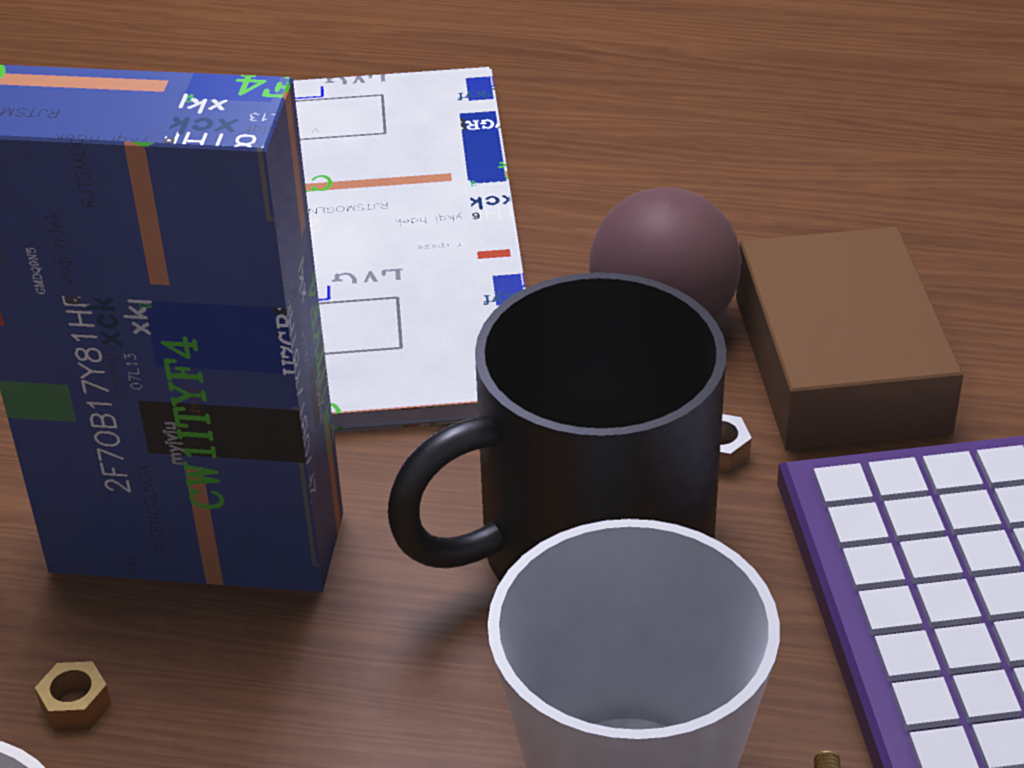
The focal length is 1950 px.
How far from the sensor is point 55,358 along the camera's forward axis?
1.932 feet

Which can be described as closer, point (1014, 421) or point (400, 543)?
point (400, 543)

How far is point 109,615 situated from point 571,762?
0.631 ft

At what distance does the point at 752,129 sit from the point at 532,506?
0.973 ft

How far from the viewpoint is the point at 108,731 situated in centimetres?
60.4

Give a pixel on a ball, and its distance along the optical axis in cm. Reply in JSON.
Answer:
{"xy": [671, 245], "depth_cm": 70.0}

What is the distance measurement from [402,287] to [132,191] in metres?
0.219

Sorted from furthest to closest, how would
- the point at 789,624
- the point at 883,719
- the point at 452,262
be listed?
the point at 452,262
the point at 789,624
the point at 883,719

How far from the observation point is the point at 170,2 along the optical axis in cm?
93.8

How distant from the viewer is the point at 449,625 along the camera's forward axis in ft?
2.078

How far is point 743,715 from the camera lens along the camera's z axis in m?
0.517

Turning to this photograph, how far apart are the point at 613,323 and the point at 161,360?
0.500 ft

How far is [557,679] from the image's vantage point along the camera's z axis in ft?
1.897

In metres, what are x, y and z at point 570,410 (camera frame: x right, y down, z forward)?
(0.020, 0.009, 0.671)

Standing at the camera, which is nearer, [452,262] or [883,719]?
[883,719]

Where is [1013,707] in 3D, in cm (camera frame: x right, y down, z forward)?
(15.0, 9.7, 58.1)

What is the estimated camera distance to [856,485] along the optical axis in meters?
0.653

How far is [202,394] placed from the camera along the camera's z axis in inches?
23.29
